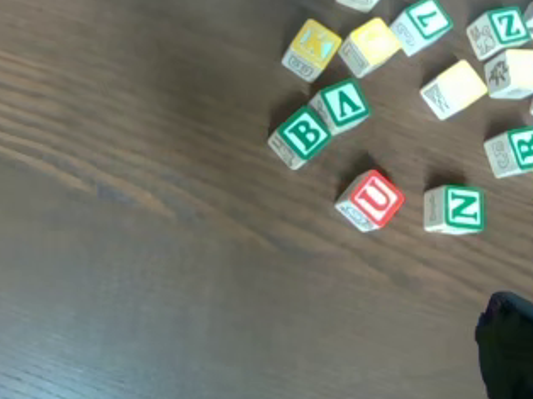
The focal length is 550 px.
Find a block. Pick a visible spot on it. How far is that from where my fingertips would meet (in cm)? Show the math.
Where the fingertips would meet: pixel (204, 325), depth ≈ 9.5 cm
Block: pixel (316, 43), depth ≈ 40.6 cm
Ahead = object depth - fingertip depth = 40.6 - 9.5 = 31.1 cm
Right of the fingertips ≈ 8.0 cm
Down from the fingertips ≈ -9.7 cm
Distance = √(ahead² + right² + down²) = √(31.1² + 8.0² + (-9.7)²) = 33.5 cm
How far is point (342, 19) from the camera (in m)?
0.45
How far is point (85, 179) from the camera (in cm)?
39.0
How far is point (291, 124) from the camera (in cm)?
38.6
